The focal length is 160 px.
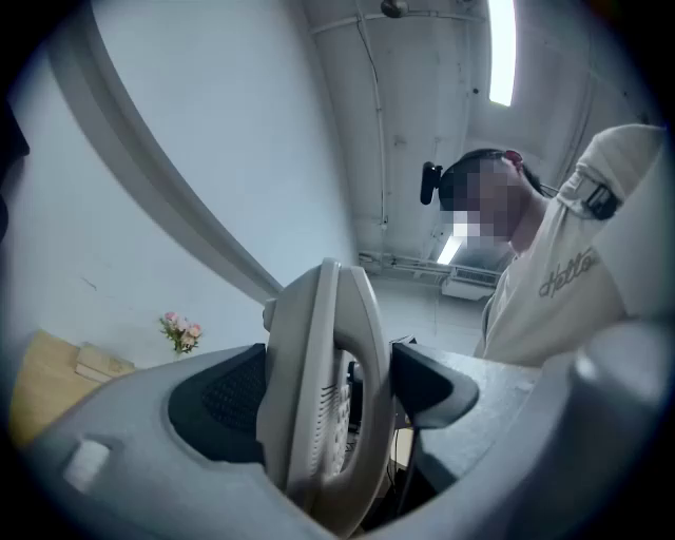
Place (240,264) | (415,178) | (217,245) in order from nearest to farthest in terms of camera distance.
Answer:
(217,245) < (240,264) < (415,178)

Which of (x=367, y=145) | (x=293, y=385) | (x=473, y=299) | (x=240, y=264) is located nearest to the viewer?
(x=293, y=385)

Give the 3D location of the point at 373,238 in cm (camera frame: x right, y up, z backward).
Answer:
(67.3, 52.0, -275.6)

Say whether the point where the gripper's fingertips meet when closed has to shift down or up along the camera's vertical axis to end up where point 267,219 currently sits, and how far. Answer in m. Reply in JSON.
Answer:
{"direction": "up", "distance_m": 0.325}

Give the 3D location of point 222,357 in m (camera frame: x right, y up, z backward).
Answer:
(-0.066, -0.052, -0.074)

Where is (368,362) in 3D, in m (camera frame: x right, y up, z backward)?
(0.020, -0.058, -0.088)

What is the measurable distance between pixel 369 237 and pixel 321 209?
1534 millimetres

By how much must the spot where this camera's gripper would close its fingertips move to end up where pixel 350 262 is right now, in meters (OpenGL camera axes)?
(0.235, 0.154, -2.496)

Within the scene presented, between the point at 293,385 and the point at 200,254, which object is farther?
the point at 200,254

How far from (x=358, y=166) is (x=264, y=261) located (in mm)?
1681

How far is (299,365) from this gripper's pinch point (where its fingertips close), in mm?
38

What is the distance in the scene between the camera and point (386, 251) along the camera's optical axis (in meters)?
3.15

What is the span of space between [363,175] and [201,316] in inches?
84.57

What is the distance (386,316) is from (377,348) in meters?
3.43

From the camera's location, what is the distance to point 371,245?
114.60 inches

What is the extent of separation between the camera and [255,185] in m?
0.72

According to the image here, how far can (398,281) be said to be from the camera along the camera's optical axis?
360.2 cm

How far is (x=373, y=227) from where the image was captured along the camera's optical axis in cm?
253.9

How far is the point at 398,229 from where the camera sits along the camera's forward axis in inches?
103.54

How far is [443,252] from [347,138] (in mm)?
2046

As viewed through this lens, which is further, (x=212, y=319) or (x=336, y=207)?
(x=336, y=207)

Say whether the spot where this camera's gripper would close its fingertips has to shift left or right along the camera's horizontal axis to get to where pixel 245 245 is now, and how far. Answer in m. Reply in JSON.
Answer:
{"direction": "left", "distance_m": 0.456}

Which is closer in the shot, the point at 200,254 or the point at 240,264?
the point at 200,254

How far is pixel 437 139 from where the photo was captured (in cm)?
136.7

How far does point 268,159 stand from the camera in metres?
0.75

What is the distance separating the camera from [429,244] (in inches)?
105.18

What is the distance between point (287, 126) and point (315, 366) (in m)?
1.26
